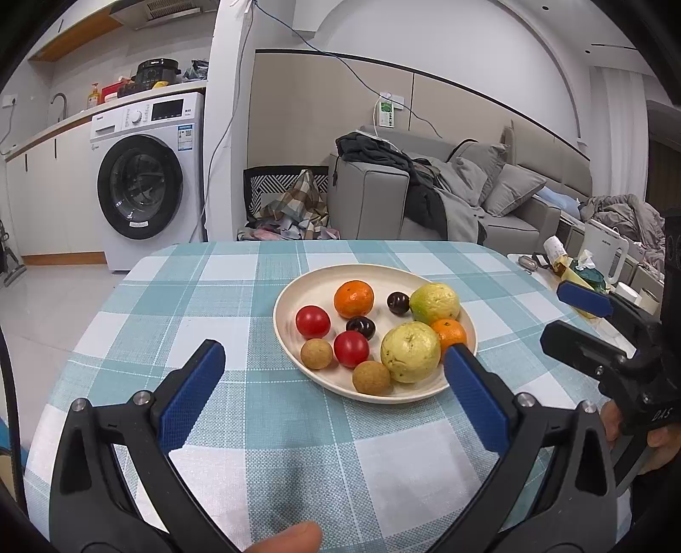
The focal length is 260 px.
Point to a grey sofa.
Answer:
(370, 202)

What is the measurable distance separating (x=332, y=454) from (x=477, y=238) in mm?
1195

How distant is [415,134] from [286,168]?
0.861 meters

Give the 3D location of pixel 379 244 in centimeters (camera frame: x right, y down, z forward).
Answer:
(8.5, -4.0, 46.7)

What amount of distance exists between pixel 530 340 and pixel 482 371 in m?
0.256

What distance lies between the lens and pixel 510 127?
1556 millimetres

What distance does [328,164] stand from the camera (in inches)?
61.23

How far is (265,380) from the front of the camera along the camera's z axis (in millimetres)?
193

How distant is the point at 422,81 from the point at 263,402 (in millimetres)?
1933

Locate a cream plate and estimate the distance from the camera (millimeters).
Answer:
(314,284), 299 millimeters

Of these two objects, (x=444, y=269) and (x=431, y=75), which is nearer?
(x=444, y=269)

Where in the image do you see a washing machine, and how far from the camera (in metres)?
[145,186], 1.125 metres

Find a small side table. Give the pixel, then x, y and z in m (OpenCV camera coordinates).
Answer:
[545, 277], at (0.663, 0.035, 0.614)

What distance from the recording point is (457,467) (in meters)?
0.126

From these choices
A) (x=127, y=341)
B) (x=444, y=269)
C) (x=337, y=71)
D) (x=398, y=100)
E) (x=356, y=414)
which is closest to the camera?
(x=356, y=414)

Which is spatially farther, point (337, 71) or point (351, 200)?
point (337, 71)

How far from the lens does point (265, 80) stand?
1.245 meters

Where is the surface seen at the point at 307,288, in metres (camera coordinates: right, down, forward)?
(-0.028, 0.024, 0.292)

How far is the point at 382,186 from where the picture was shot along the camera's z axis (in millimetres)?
915

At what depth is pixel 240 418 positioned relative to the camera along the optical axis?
158 millimetres

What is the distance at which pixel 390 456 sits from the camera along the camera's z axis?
0.140 m

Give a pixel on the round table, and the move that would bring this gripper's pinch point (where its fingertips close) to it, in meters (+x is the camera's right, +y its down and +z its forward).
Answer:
(221, 272), offset (-0.151, -0.026, 0.203)
